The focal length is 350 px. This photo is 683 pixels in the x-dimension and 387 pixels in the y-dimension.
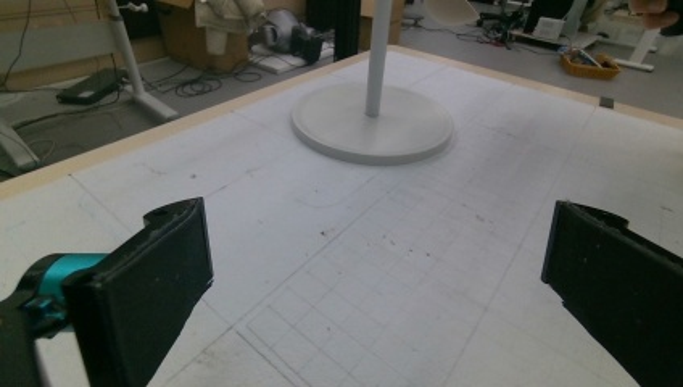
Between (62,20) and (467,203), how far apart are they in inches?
90.42

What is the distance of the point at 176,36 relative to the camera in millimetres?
2308

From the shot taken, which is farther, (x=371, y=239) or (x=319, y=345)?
(x=371, y=239)

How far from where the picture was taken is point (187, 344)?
221 millimetres

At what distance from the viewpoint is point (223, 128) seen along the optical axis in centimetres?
44.0

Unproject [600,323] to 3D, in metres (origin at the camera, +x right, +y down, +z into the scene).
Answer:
(0.056, 0.028, 0.075)

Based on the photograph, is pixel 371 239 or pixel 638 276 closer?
pixel 638 276

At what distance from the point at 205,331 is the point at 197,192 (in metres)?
0.15

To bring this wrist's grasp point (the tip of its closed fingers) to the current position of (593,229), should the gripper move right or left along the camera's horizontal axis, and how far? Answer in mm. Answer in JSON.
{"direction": "right", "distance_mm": 46}

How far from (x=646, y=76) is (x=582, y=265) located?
3.50m

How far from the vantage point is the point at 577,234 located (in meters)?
0.08

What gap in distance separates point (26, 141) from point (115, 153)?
5.625ft

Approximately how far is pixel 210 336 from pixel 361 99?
36.7 cm

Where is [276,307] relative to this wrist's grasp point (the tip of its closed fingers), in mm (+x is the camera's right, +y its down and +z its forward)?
(-56, 72, 132)

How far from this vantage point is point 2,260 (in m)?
0.27

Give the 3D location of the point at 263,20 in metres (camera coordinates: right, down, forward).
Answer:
(-0.489, -1.080, 2.170)

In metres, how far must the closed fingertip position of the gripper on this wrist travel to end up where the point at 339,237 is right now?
0.19

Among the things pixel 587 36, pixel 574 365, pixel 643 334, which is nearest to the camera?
pixel 643 334

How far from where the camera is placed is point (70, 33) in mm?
1575

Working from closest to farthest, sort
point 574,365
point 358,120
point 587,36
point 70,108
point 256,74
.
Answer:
point 574,365 < point 358,120 < point 70,108 < point 256,74 < point 587,36

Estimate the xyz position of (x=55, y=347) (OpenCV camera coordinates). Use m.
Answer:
(-0.179, 0.096, 0.216)

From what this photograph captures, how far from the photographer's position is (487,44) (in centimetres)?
308.5

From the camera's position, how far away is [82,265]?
2.36 inches

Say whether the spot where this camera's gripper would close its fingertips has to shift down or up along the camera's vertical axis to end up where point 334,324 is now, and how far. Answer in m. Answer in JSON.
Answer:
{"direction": "down", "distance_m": 0.081}

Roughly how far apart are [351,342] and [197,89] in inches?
86.52

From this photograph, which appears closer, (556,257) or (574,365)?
(556,257)

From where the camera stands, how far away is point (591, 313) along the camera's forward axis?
7.8cm
